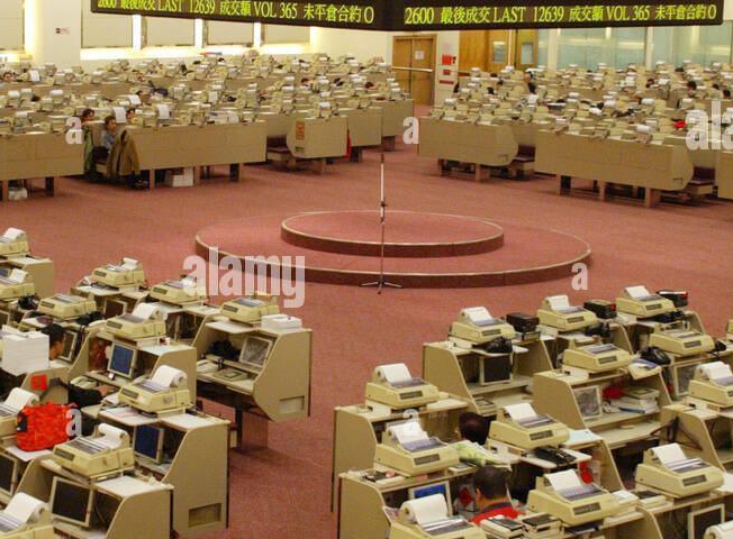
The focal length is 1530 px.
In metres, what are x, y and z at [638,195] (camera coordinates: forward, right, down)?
(24.07, 4.17, -1.13)

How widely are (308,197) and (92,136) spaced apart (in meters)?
3.49

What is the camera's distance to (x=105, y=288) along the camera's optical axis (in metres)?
12.5

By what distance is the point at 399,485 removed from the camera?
839 centimetres

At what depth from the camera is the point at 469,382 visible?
1127 centimetres

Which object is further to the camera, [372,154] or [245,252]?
[372,154]

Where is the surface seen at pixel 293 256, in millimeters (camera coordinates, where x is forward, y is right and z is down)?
(17853, -845, -151)

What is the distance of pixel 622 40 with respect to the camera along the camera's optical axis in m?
42.4

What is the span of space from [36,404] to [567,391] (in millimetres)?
3668

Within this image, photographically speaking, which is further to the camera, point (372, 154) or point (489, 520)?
point (372, 154)

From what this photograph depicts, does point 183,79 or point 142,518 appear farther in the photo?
point 183,79

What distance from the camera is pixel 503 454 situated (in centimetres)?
896

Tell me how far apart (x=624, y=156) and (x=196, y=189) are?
6.52 metres

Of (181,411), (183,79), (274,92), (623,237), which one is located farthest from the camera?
(183,79)

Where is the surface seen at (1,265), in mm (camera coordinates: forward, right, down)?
(13906, -3356, -41)

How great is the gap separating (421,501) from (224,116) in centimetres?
1811

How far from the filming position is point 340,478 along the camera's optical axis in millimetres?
8827

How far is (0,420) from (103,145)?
15019 millimetres

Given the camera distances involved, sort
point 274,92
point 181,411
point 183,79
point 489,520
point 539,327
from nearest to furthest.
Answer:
point 489,520 → point 181,411 → point 539,327 → point 274,92 → point 183,79

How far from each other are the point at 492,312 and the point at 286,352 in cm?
526

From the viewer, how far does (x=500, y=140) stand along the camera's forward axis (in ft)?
82.2

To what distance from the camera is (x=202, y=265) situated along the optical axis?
17811 mm

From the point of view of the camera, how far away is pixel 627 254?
19326 mm
